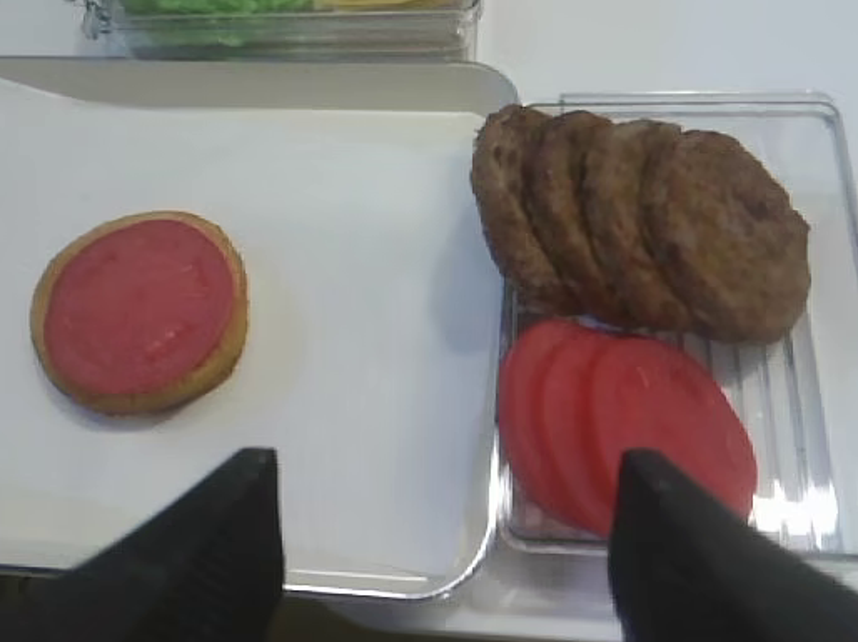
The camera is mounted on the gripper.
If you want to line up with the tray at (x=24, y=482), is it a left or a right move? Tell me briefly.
Confirmed: left.
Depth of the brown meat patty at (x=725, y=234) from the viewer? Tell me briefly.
Estimated at 0.316 m.
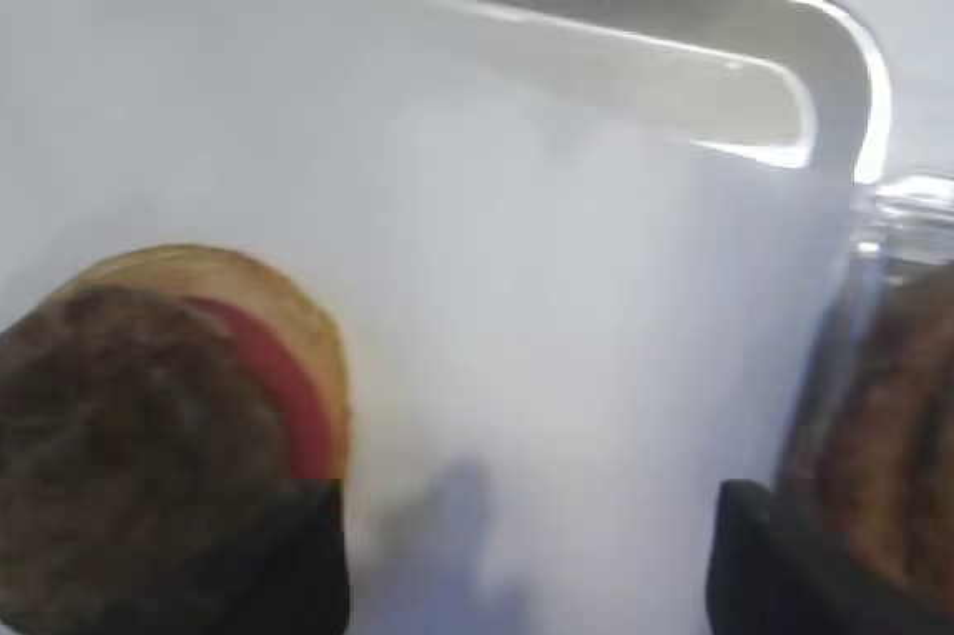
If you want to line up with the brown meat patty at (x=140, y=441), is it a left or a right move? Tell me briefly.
Confirmed: left.
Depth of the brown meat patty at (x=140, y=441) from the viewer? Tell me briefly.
Estimated at 0.198 m.
